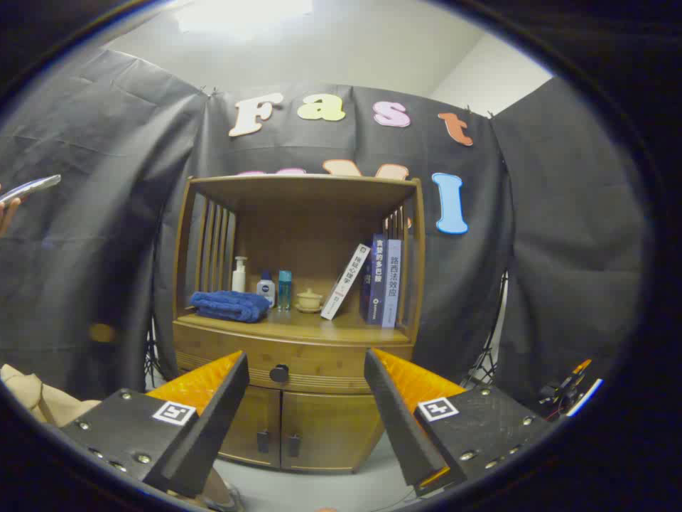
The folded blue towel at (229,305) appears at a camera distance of 48.5 cm.
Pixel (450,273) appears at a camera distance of 88.3 cm.
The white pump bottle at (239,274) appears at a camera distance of 70.0 cm.
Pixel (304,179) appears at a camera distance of 49.3 cm.
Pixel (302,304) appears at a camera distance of 67.9 cm.
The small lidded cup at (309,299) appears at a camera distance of 67.5 cm.
